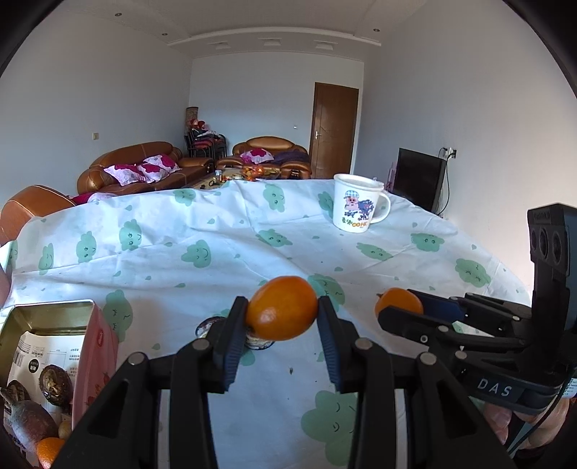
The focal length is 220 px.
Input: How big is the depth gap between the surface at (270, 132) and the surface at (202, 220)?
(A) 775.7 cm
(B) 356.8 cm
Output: (B) 356.8 cm
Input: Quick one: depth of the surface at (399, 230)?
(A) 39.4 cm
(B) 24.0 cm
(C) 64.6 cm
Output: (A) 39.4 cm
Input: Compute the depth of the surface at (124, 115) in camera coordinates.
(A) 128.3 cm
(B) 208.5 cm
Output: (B) 208.5 cm
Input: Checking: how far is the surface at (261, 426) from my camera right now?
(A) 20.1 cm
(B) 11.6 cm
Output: (B) 11.6 cm
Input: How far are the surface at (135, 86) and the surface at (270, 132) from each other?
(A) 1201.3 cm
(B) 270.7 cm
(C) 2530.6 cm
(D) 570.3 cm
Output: (B) 270.7 cm
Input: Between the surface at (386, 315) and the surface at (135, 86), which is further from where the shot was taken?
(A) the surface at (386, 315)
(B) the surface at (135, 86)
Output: (B) the surface at (135, 86)
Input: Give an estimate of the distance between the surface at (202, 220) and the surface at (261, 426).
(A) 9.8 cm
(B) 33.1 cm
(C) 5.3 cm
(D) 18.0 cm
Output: (B) 33.1 cm
